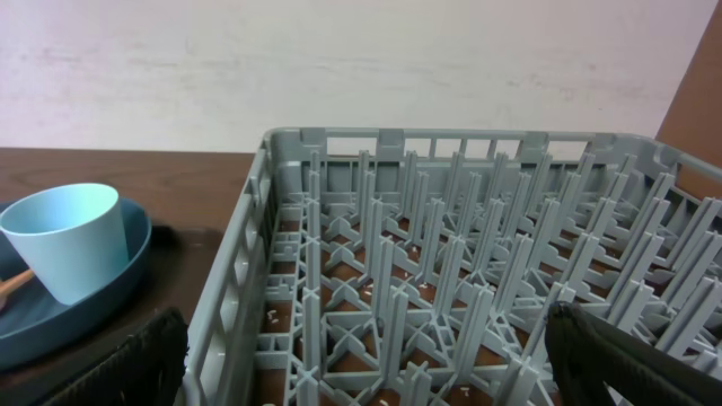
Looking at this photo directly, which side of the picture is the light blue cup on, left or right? left
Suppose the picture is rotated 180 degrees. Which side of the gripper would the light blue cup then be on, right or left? right
